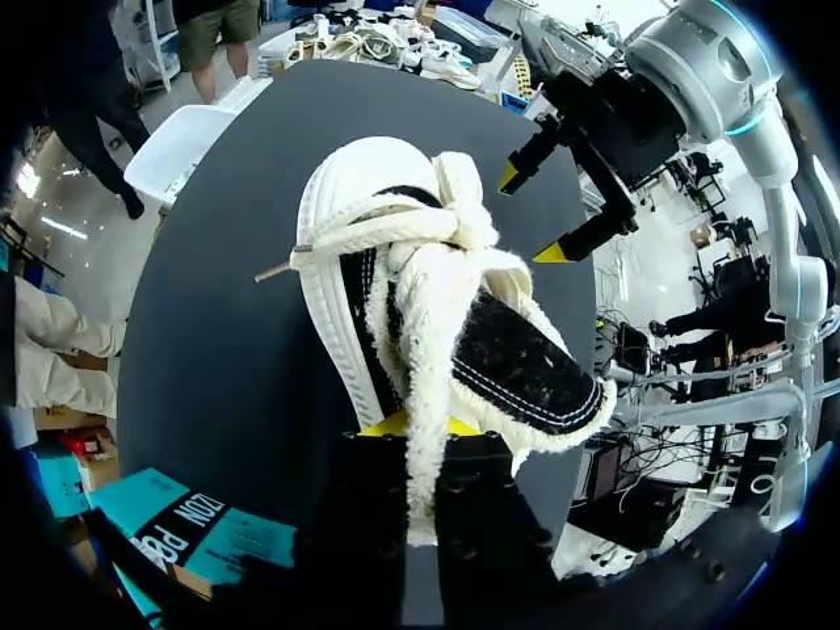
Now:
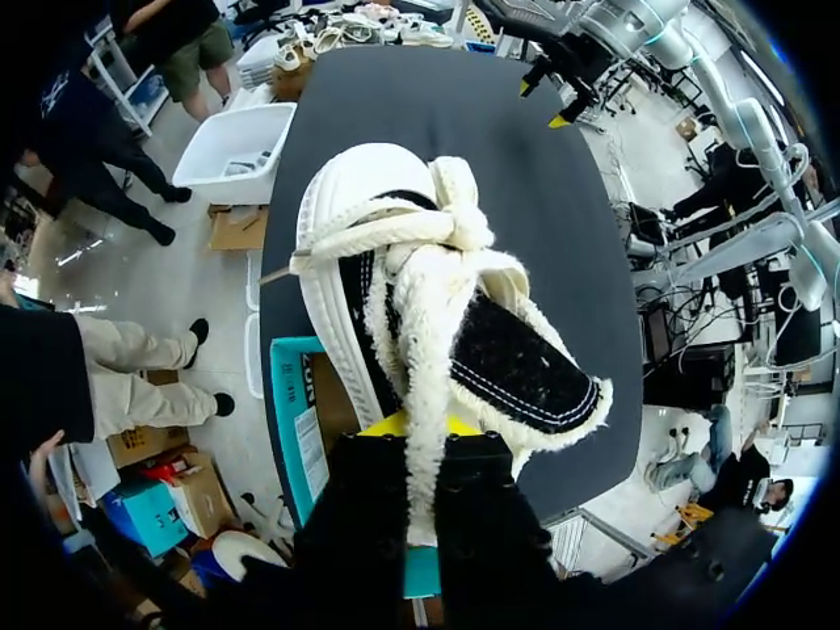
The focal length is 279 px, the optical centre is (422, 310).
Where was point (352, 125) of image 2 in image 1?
[256, 182]
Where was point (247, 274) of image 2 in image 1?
hidden
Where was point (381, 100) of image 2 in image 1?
[312, 147]
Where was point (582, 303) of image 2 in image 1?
hidden
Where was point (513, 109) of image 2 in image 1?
[503, 199]
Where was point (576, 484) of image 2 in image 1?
out of view
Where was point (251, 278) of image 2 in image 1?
hidden
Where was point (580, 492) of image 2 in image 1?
out of view
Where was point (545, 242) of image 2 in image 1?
hidden
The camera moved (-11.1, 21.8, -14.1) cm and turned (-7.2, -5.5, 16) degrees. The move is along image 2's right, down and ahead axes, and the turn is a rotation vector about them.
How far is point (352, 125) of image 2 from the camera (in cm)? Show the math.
Same point in image 1: (256, 182)
Lens distortion: too large to triangulate
Depth ≈ 45.4 cm
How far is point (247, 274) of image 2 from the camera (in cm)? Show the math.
Same point in image 1: hidden, so can't triangulate
Depth ≈ 107.5 cm
